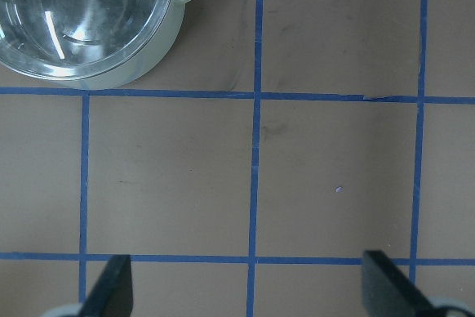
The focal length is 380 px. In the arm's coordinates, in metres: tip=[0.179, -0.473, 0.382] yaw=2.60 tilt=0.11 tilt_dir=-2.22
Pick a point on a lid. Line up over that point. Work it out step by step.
Lid: at (60, 10)
Spot straight below the gripper: (222, 165)
Error right in the image ≈ -0.199 m
Error up in the image ≈ 0.203 m
Image right, in the arm's axes = (cos(yaw), sin(yaw)) = (cos(2.60), sin(2.60)) = (-0.857, 0.516)
Image up, in the arm's axes = (-sin(yaw), cos(yaw)) = (-0.516, -0.857)
Move = error right × image right + error up × image up = -0.199 × (-0.857, 0.516) + 0.203 × (-0.516, -0.857) = (0.066, -0.277) m
New position = tip + move = (0.179, -0.473) + (0.066, -0.277) = (0.245, -0.750) m
Length of the move = √(0.066² + (-0.277)²) = 0.285 m
Lined up already (within 0.02 m)? 0.285 ≥ 0.02, so no
